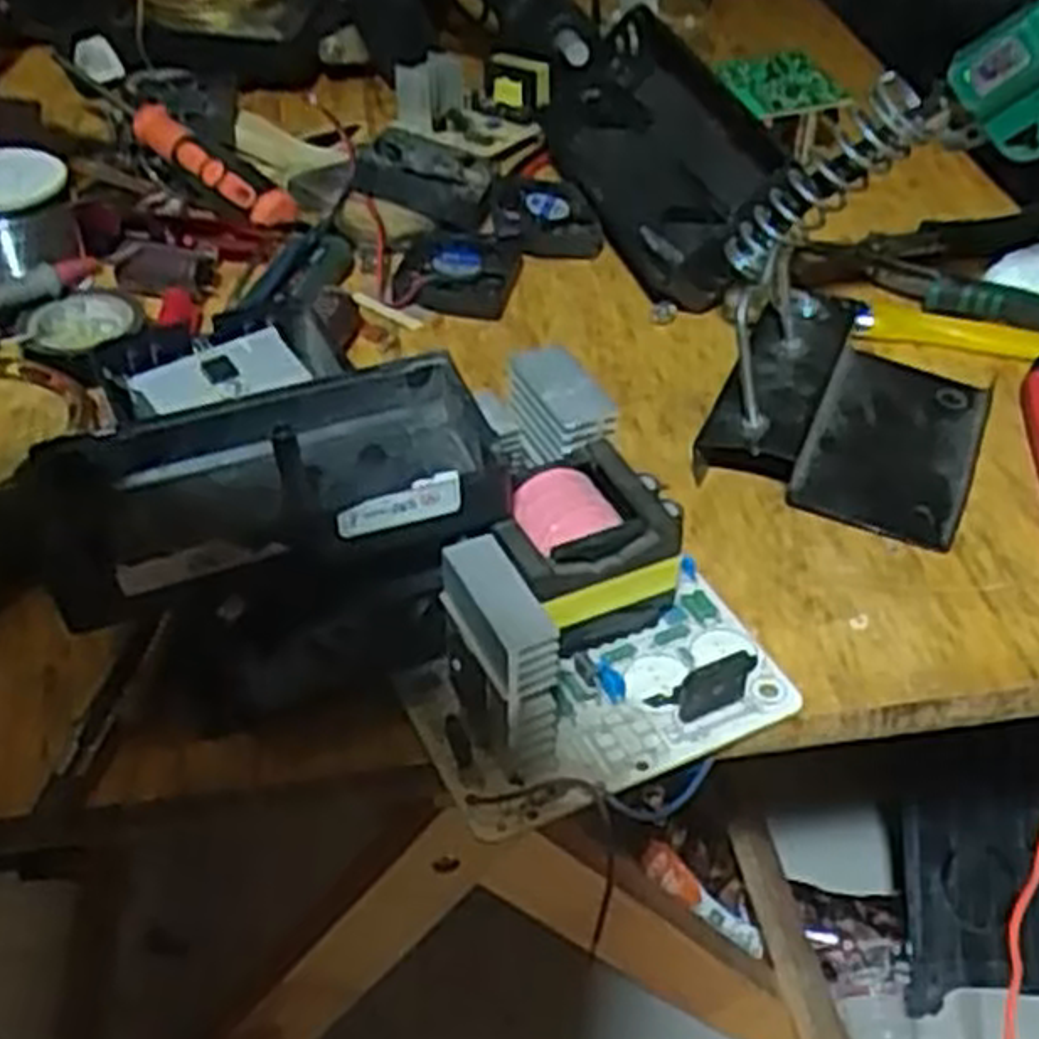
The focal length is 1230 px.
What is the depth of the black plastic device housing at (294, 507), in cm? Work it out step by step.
Opposite edges: (42, 544), (498, 437)
Physical span ~ 13.7 cm
Apparent span = sqrt((498 - 42)**2 + (544 - 437)**2) = 468 px
Distance = focal length * physical span / apparent span = 1230 * 13.7 / 468 = 36.0 cm
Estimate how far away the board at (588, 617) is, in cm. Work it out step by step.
Opposite edges: (516, 354), (761, 732)
Physical span ~ 14.0 cm
Apparent span = sqrt((761 - 516)**2 + (732 - 354)**2) = 450 px
Distance = focal length * physical span / apparent span = 1230 * 14.0 / 450 = 38.3 cm
